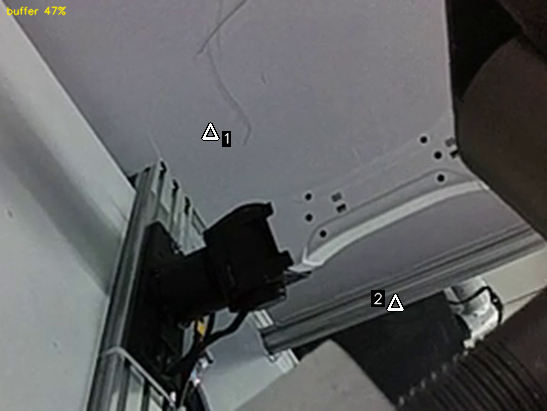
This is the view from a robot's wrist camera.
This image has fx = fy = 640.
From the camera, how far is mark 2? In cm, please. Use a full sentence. The distance between the lens and mark 2 is 84.6 cm.
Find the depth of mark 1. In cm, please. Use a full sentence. From the viewpoint of this photo, mark 1 is 72.8 cm away.
